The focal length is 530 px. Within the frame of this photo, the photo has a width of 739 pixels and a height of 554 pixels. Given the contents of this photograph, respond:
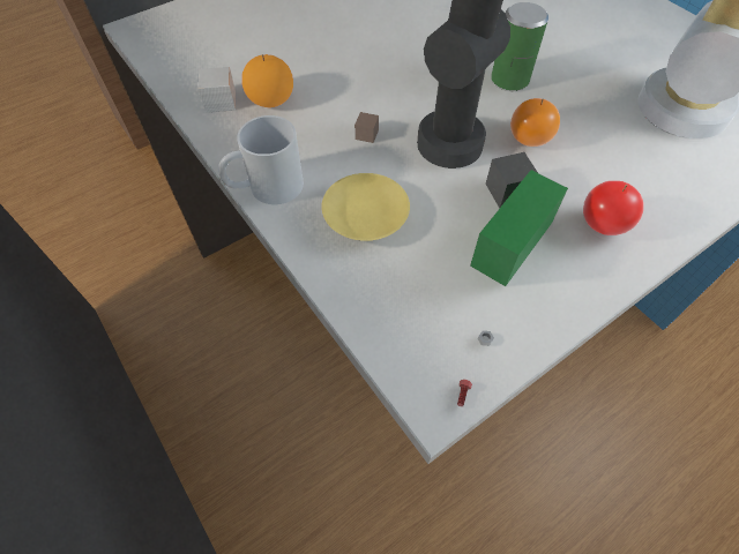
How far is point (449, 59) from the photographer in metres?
0.655

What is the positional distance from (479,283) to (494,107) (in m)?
0.349

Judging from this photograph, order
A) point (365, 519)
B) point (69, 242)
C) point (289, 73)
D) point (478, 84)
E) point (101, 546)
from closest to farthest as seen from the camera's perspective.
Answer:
1. point (101, 546)
2. point (478, 84)
3. point (289, 73)
4. point (365, 519)
5. point (69, 242)

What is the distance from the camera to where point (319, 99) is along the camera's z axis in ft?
2.891

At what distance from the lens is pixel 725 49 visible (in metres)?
0.718

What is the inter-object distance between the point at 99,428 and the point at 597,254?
82.7cm

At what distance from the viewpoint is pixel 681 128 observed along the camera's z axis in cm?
81.7

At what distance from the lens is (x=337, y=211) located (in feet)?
2.433

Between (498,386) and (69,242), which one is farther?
(69,242)

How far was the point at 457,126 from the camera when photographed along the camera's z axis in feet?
2.458

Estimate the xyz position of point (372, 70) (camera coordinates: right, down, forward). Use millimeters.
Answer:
(5, -362, 923)

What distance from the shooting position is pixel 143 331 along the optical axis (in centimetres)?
149.8

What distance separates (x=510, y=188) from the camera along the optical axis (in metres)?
0.721

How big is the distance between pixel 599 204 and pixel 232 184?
1.622 feet

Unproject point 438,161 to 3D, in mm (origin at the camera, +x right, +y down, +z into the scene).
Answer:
(103, -173, 785)

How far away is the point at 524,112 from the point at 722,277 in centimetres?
120.4

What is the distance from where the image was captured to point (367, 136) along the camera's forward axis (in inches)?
32.17

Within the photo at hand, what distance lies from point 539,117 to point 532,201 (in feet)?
0.576

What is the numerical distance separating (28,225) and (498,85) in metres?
1.565

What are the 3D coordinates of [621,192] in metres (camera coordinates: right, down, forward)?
(0.326, -0.110, 0.679)

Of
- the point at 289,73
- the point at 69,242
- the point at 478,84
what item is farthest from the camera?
the point at 69,242

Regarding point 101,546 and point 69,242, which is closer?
point 101,546
